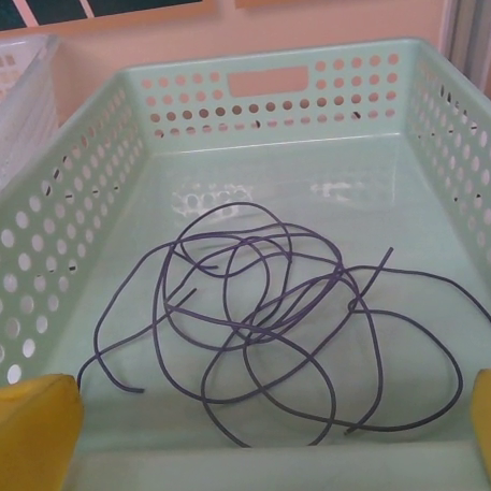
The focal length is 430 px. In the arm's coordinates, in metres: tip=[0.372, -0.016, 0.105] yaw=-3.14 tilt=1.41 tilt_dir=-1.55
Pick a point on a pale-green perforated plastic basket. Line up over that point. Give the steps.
Pale-green perforated plastic basket: at (266, 57)
Spot straight below the gripper: below the picture
Offset right in the picture ~ -0.003 m
Offset up in the picture ~ 0.297 m
Picture right, in the arm's axes = (cos(yaw), sin(yaw)) = (cos(-3.14), sin(-3.14)) = (-1.000, -0.002)
Picture up, in the arm's axes = (-sin(yaw), cos(yaw)) = (0.002, -1.000)
Move = offset right * picture right + offset up * picture up = -0.003 * (-1.000, -0.002) + 0.297 * (0.002, -1.000) = (0.004, -0.297) m
Target = tip + move = (0.372, -0.016) + (0.004, -0.297) = (0.376, -0.313) m
Distance to move = sqrt(0.004**2 + (-0.297)**2) = 0.297 m
Lined up before moving (within 0.02 m)? 0.297 >= 0.02, so no
